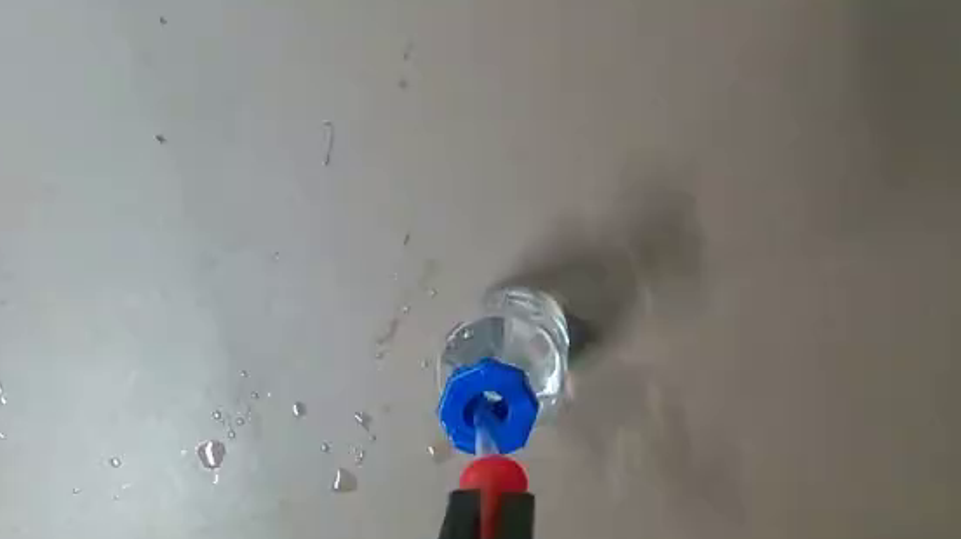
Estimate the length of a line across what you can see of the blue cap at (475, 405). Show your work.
Actual size: about 3.5 cm
Edge pixels: (439, 405), (538, 405)
Size in pixels = 538 - 439 = 99 px
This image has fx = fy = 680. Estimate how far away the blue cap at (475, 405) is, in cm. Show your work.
Depth = focal length * actual size / size in pixels = 680 * 3.5 / 99 = 24.0 cm
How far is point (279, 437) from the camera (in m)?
0.360
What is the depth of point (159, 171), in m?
0.335
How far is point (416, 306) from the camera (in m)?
0.342
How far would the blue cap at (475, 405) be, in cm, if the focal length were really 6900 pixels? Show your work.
Depth = focal length * actual size / size in pixels = 6900 * 3.5 / 99 = 243.9 cm
